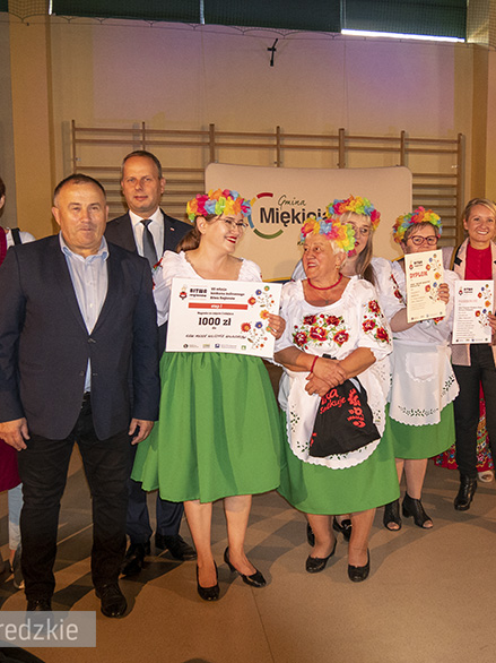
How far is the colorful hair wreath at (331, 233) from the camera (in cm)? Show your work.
Edge pixels: (300, 228), (355, 240)
Real span ≈ 23.8 cm
Apparent span = sqrt((355 - 300)^2 + (240 - 228)^2) = 56 px
Focal length ≈ 710 px
Distance from the camera = focal length * real span / apparent span = 710 * 23.8 / 56 = 301.8 cm
